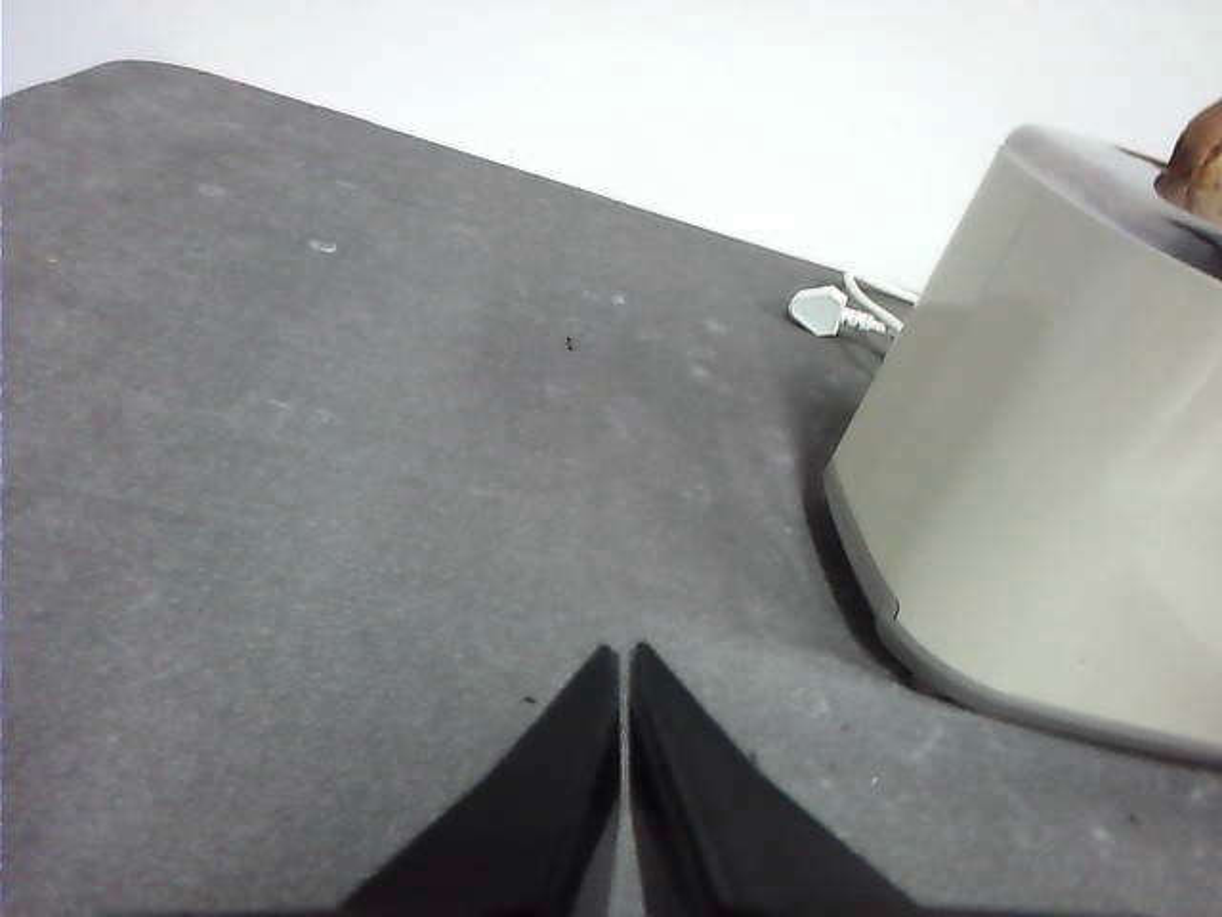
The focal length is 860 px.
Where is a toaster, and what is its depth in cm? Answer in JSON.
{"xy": [1032, 480], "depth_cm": 27.7}
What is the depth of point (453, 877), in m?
0.071
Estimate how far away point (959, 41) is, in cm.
66.8
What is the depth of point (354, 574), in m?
0.291
